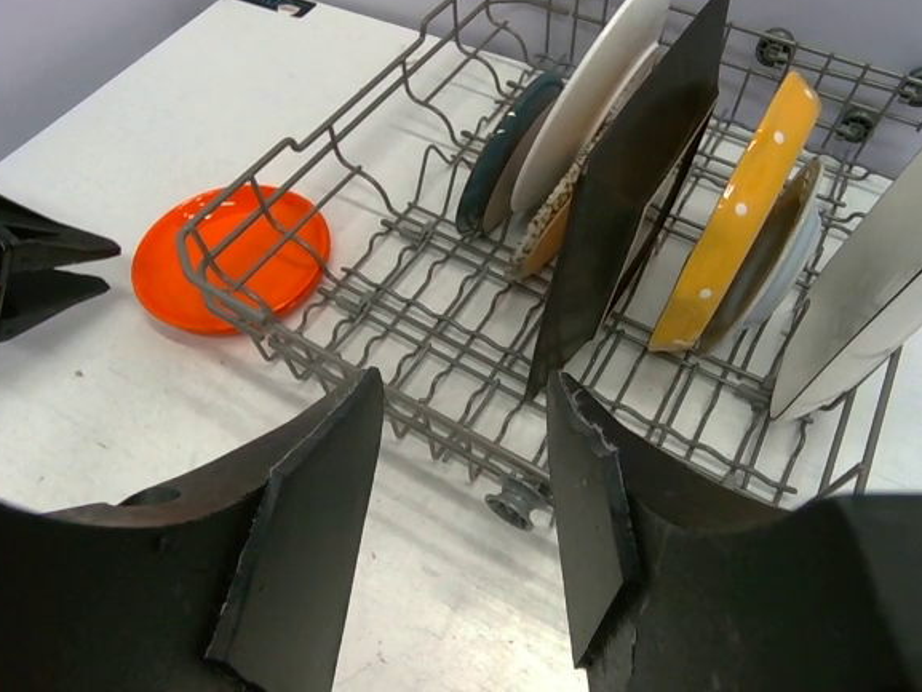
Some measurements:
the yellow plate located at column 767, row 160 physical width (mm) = 25
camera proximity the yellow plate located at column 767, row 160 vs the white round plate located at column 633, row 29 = yellow plate
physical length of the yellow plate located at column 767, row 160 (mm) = 168
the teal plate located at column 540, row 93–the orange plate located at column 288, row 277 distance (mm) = 239
